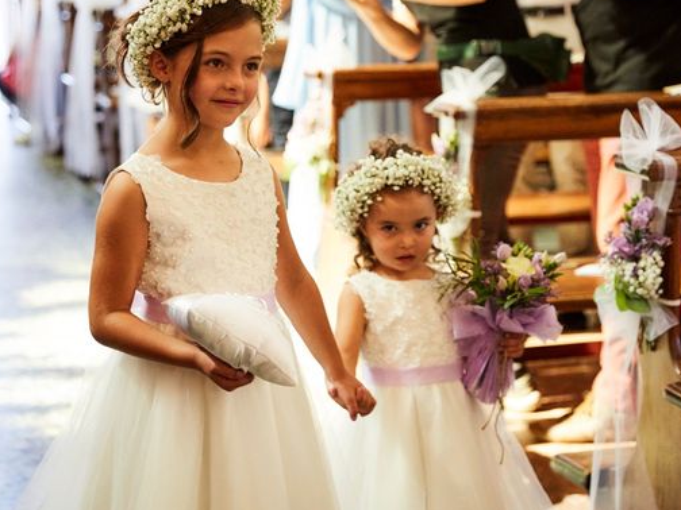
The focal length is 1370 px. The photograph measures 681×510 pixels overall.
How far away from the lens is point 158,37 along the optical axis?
2.62m

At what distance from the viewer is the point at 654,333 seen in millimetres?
3296

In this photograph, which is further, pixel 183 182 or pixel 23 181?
pixel 23 181

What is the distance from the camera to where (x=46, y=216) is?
318 inches

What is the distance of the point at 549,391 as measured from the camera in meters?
4.96

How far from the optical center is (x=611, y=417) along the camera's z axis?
11.5 feet

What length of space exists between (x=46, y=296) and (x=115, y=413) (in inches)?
153

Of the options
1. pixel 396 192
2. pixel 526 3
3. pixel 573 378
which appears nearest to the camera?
pixel 396 192

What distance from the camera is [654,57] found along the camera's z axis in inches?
174

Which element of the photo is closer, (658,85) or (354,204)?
(354,204)

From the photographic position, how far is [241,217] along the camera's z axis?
107 inches

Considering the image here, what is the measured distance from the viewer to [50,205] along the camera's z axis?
8.38 m

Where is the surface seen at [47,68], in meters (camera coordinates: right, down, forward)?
(-2.01, -1.29, 9.44)

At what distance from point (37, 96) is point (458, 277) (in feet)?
23.1

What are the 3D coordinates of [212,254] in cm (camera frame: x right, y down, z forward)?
(-25, 0, 266)

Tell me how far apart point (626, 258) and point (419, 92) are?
6.26 ft

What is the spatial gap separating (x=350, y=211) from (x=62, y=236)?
4562 millimetres

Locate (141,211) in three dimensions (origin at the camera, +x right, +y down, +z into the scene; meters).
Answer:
(-0.38, -0.08, 2.60)

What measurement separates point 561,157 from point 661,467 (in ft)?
10.3

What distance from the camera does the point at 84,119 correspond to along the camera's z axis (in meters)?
8.93

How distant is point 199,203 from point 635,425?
138cm

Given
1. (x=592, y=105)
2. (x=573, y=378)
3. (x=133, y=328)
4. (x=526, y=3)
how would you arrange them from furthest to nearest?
(x=526, y=3) > (x=573, y=378) > (x=592, y=105) > (x=133, y=328)
